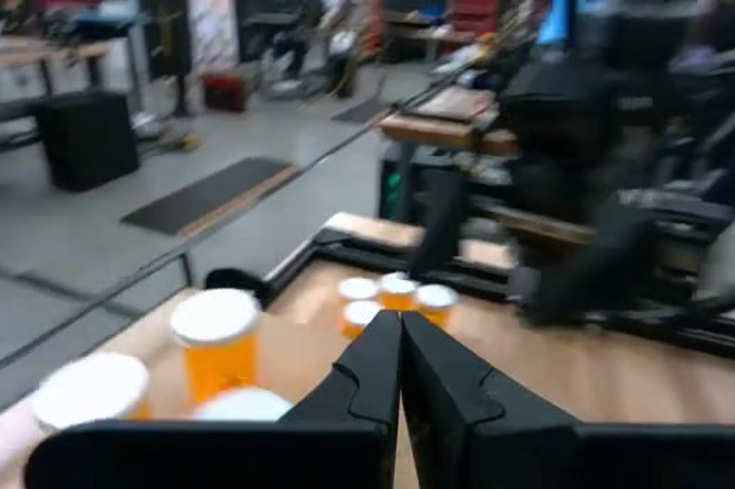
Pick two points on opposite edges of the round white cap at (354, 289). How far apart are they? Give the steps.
Physical span ≈ 4.6 cm
Endpoints: (339, 289), (377, 289)
Span in the image = 377 - 339 = 38 px
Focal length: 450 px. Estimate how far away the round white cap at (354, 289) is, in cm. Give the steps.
Depth = focal length × physical span / span in the image = 450 × 4.6 / 38 = 54.5 cm
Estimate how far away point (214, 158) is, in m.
3.593
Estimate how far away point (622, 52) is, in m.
0.233
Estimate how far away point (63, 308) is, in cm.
191.7
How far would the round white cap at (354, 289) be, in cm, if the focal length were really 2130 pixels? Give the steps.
Depth = focal length × physical span / span in the image = 2130 × 4.6 / 38 = 257.8 cm
